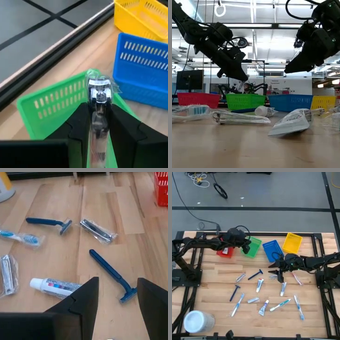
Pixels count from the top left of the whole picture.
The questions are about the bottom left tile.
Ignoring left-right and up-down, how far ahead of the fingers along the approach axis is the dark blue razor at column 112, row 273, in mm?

119mm

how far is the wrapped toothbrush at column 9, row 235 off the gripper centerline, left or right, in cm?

21.0cm left

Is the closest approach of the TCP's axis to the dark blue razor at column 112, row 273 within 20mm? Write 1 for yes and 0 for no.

0

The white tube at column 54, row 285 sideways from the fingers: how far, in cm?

8.6cm left

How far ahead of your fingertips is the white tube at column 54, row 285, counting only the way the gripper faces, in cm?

9.3cm

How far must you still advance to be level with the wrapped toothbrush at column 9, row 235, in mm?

208mm

